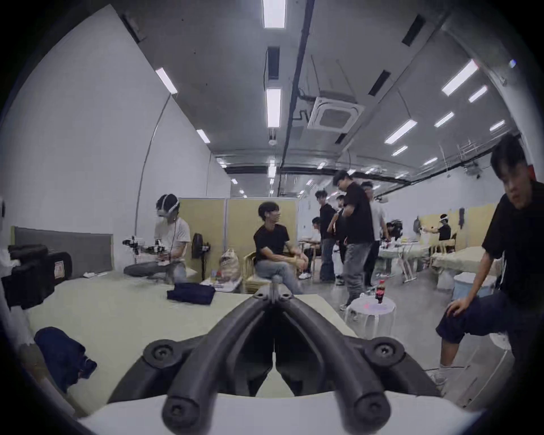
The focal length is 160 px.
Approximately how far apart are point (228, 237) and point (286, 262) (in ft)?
3.289

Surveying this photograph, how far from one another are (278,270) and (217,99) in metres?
5.633

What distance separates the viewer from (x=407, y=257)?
245.3 cm

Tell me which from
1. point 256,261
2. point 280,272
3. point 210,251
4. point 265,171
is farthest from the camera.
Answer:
point 265,171

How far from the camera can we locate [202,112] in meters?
4.876

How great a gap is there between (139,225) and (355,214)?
99.55 inches

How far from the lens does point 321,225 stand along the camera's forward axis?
124.28 inches

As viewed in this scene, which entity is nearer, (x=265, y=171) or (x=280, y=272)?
(x=280, y=272)

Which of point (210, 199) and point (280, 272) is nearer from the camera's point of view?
point (280, 272)

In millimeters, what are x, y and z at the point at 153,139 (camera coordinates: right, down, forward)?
(-1689, -1118, 1727)

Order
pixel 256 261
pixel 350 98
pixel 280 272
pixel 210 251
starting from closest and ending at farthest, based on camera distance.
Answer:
pixel 280 272, pixel 256 261, pixel 210 251, pixel 350 98

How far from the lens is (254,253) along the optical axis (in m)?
1.891

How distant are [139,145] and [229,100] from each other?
4.230 metres

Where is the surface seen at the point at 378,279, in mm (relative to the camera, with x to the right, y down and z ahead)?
(2170, 1247, 2666)

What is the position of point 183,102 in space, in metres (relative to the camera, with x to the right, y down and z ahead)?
(-3.078, -4.030, 4.126)

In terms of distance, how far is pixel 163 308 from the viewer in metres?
0.691

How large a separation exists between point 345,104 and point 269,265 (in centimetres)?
316.8

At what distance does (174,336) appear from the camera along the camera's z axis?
472 mm

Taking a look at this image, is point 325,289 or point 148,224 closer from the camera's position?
point 148,224

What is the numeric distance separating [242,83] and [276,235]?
469.5cm

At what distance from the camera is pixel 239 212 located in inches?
87.16

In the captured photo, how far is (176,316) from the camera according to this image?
643mm

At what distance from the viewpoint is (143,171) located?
1635mm
